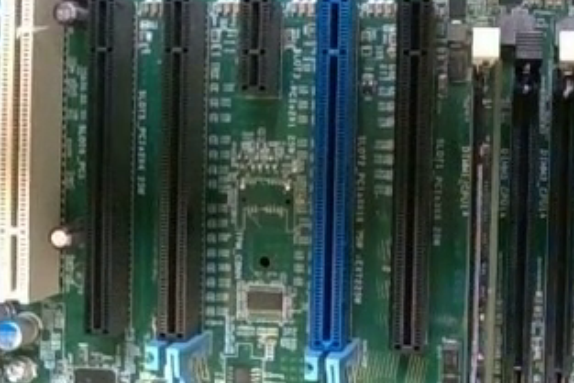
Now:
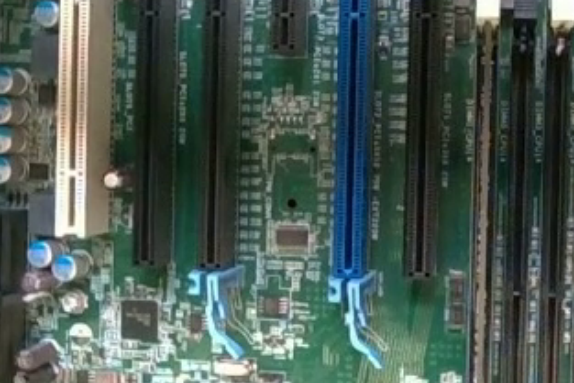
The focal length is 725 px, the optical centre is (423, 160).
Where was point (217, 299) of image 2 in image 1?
[178, 375]
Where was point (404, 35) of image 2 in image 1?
[391, 73]
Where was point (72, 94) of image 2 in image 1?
[13, 141]
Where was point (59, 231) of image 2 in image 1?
[0, 297]
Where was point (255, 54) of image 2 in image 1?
[223, 93]
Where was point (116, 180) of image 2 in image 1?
[65, 238]
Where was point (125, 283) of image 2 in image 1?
[78, 349]
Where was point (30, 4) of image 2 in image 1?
out of view
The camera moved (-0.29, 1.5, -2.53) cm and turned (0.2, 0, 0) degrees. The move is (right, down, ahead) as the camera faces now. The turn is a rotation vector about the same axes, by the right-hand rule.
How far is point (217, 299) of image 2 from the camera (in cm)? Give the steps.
In image 1: (178, 375)
Lens distortion: small
Without the rotation = (178, 375) rotated by (-0.2, 0, 0) degrees = (178, 378)
Shift in y = 378 - 299 = 79 px
Pixels from centre = 378 - 160 = 218 px
Depth = (focal length · move down - pixels from centre · move ahead) / shift = (725 · 1.5 - 218 · (-2.53)) / 79 = (1087.5 - (-551.54)) / 79 = 1639.04 / 79 = 20.7 cm
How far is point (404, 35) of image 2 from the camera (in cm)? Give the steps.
In image 1: (391, 73)
Lens distortion: small
Without the rotation = (391, 73) rotated by (-0.2, 0, 0) degrees = (391, 76)
Shift in y = 76 - 35 = 41 px
Pixels from centre = 76 - 160 = -84 px
Depth = (focal length · move down - pixels from centre · move ahead) / shift = (725 · 1.5 - (-84) · (-2.53)) / 41 = (1087.5 - 212.52) / 41 = 874.98 / 41 = 21.3 cm
